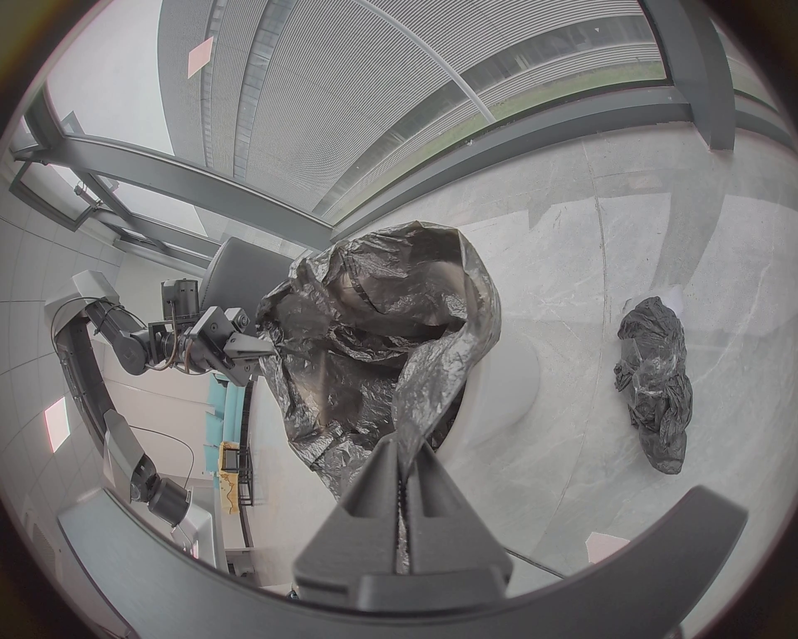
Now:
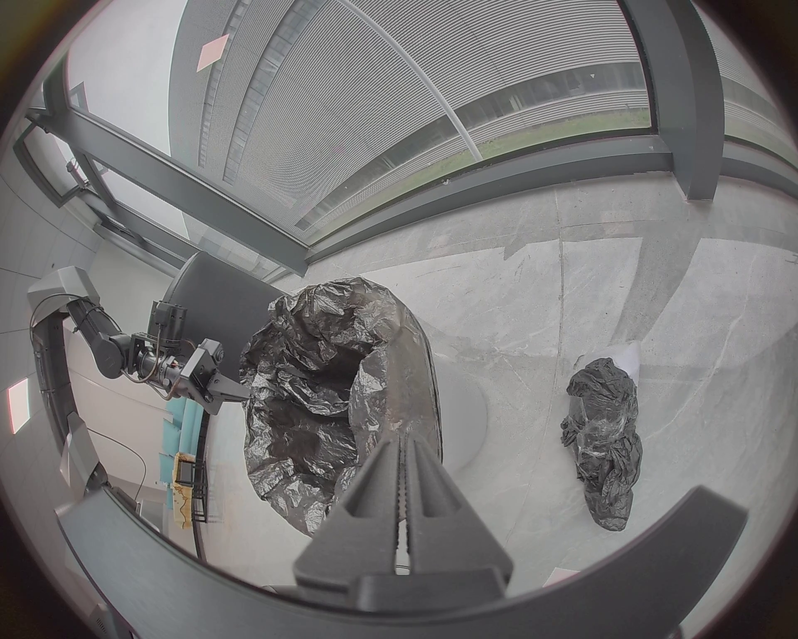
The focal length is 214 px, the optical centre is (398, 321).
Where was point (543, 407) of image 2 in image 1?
[594, 355]
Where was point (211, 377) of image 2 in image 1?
moved
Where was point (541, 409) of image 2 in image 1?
[592, 357]
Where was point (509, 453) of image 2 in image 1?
[563, 404]
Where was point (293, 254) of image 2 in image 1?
[318, 235]
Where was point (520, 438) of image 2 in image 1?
[573, 388]
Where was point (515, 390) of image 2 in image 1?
[564, 340]
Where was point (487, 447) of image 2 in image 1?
[540, 400]
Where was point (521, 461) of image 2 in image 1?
[575, 412]
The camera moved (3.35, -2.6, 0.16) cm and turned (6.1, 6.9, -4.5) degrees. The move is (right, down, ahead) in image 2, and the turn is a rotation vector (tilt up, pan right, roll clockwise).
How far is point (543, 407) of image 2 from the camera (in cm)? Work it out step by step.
In image 1: (594, 355)
Lens distortion: too large to triangulate
Depth ≈ 24.8 cm
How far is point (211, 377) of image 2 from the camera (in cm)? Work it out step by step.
In image 1: it moved, so can't triangulate
Depth ≈ 22.9 cm
